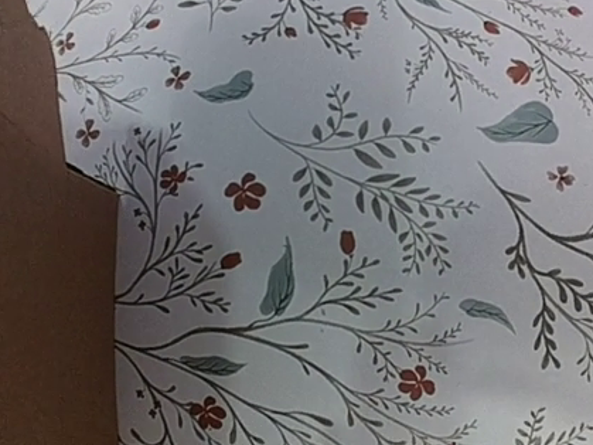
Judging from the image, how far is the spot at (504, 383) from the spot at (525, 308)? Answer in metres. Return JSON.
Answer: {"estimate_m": 0.031}
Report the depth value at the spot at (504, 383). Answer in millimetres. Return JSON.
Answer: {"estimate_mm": 171}
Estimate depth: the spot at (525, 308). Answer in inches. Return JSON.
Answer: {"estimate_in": 6.8}
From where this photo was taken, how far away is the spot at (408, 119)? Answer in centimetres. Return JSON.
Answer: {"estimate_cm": 19.4}
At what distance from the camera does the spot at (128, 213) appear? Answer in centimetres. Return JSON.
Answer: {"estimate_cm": 21.5}
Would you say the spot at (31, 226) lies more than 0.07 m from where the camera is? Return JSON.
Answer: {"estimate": true}
